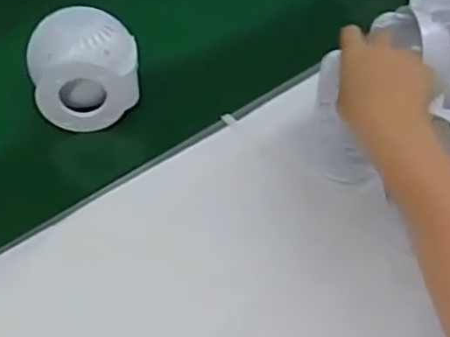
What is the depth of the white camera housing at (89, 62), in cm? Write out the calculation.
Opposite edges: (82, 6), (82, 133)
Actual size ≈ 13.3 cm
Size in pixels = 133 - 6 = 127 px
Focal length ≈ 660 px
Depth = focal length × actual size / size in pixels = 660 × 13.3 / 127 = 69.1 cm
